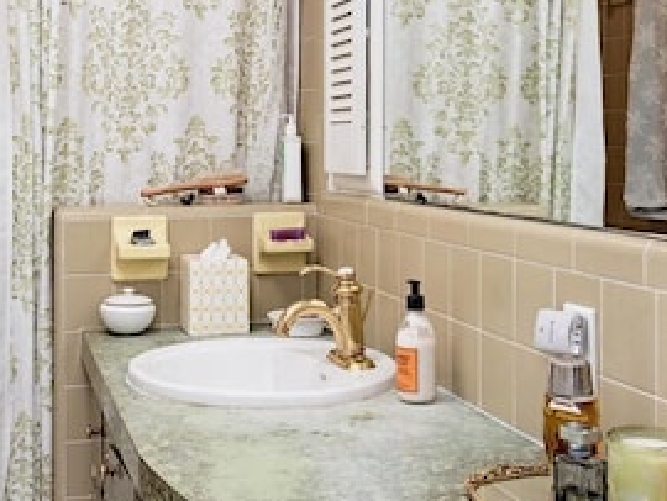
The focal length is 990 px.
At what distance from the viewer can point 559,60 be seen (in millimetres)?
1587

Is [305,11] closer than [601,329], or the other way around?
[601,329]

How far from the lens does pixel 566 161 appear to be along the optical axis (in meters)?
1.56

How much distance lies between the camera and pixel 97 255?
2253mm

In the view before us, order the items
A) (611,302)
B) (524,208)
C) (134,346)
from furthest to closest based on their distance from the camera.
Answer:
(134,346) → (524,208) → (611,302)

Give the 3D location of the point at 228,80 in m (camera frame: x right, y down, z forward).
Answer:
(-0.27, -0.43, 2.46)

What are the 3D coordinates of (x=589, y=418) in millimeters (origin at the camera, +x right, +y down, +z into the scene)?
(322, 210, 1321)

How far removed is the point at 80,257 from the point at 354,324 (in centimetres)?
71

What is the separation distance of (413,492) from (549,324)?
1.02 ft

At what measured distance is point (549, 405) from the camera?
1.35 m

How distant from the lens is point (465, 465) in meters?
1.42

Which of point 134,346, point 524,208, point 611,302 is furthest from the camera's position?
point 134,346

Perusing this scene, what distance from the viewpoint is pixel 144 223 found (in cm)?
225

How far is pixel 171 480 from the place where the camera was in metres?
1.32

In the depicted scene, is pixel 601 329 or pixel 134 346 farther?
pixel 134 346

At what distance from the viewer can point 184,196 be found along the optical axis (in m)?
2.37

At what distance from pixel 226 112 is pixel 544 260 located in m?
1.18

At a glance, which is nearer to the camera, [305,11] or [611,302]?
[611,302]

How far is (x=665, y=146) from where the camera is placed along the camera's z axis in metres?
1.34

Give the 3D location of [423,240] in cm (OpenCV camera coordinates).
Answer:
(17, -2, 188)

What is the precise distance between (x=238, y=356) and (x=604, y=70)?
0.99 m

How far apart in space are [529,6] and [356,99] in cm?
57

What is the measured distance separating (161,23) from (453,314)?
1.09m
